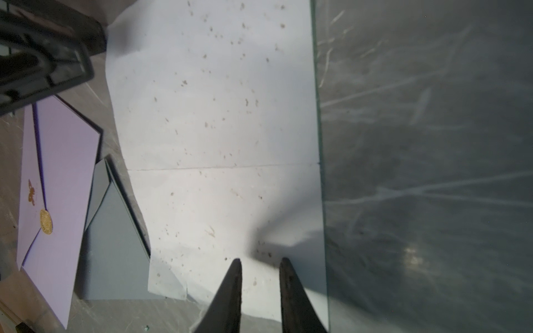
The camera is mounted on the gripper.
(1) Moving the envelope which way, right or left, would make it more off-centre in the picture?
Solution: Left
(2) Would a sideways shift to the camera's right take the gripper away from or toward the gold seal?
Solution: Away from
